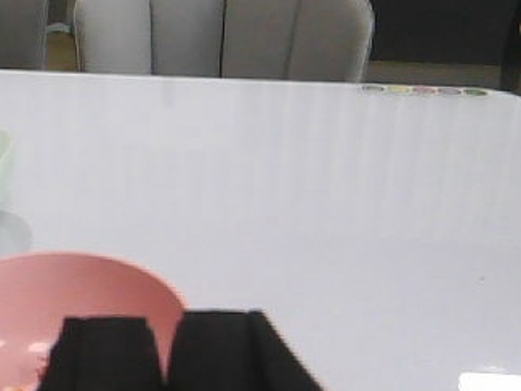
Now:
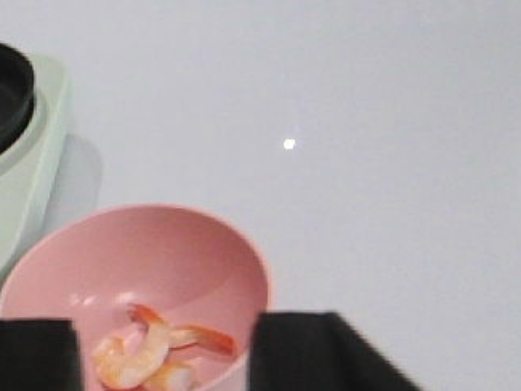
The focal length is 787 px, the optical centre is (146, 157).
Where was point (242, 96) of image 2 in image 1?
[183, 197]
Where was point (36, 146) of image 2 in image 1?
out of view
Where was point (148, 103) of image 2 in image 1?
[88, 192]
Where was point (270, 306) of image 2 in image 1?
hidden
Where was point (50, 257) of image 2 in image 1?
out of view
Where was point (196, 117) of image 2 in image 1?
[134, 209]
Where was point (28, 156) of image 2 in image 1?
out of view
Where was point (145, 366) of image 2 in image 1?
out of view
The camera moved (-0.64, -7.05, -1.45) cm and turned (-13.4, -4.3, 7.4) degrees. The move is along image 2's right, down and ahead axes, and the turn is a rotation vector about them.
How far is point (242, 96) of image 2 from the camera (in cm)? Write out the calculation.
In image 1: (183, 197)
Lens distortion: small
With the camera's turn undone = (183, 197) rotated by (13.4, 4.3, -7.4) degrees = (237, 2)
Disparity in y = 2 - 96 = -94 px
Pixels from centre = 2 - 157 = -155 px
Depth = (focal length · move down - pixels from centre · move ahead) / disparity = (787 · (-7.05) - (-155) · (-1.45)) / (-94) = (-5548.35 - 224.75) / (-94) = -5773.1 / (-94) = 61.4 cm
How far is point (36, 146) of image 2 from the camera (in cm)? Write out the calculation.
In image 1: out of view, so can't triangulate
Estimated depth ≈ 49.2 cm
